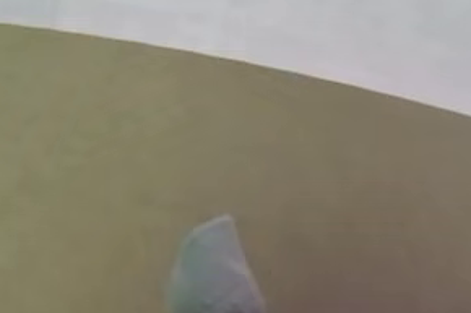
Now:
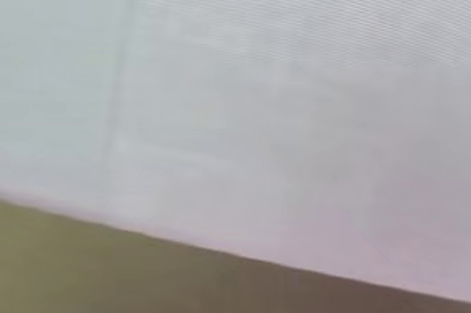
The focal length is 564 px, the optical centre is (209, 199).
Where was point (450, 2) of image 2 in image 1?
out of view
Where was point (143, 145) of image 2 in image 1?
out of view
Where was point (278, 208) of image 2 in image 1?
[169, 21]
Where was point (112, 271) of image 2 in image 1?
[72, 48]
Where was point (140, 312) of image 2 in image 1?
[88, 63]
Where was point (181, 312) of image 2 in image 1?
[111, 63]
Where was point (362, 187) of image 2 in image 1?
[218, 5]
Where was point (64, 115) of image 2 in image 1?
out of view
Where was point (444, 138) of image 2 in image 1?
out of view
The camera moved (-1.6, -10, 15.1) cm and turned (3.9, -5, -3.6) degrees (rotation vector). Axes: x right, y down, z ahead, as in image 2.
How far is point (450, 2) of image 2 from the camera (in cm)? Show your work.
Match in image 1: out of view, so can't triangulate
Estimated depth ≈ 16.7 cm
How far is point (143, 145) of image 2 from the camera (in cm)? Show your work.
Match in image 1: out of view, so can't triangulate
Estimated depth ≈ 21.7 cm
